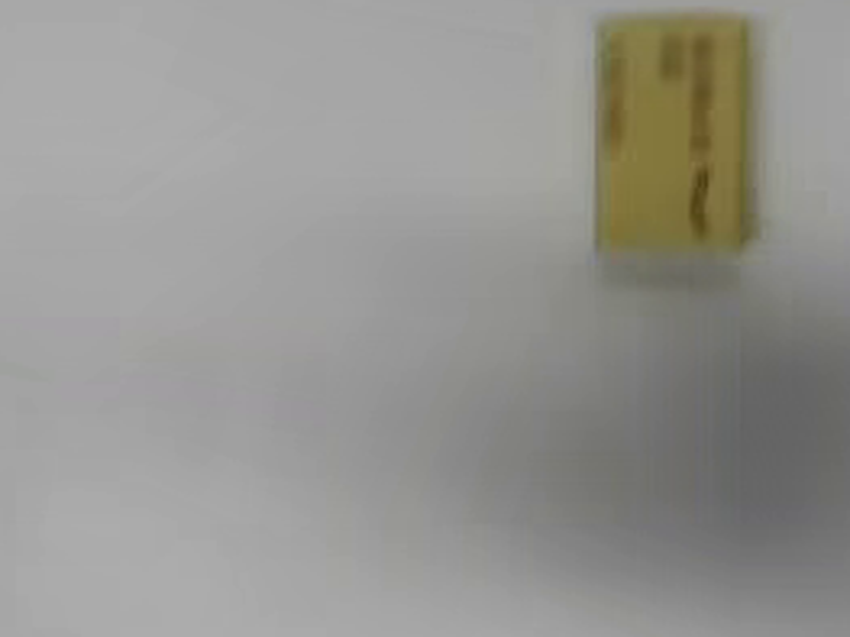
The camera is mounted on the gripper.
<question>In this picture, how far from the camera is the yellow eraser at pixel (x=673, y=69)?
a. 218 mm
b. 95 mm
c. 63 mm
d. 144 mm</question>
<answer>a</answer>
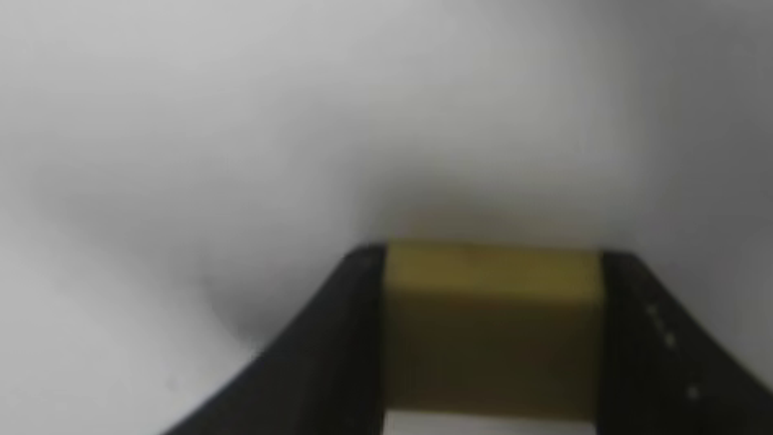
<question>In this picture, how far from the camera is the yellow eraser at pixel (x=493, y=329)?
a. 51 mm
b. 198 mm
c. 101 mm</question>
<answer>c</answer>
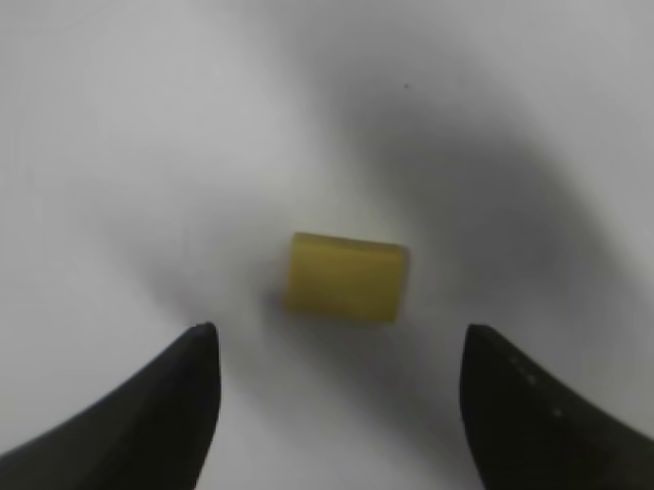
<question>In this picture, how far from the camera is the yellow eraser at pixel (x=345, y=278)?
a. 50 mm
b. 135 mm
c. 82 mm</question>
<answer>b</answer>
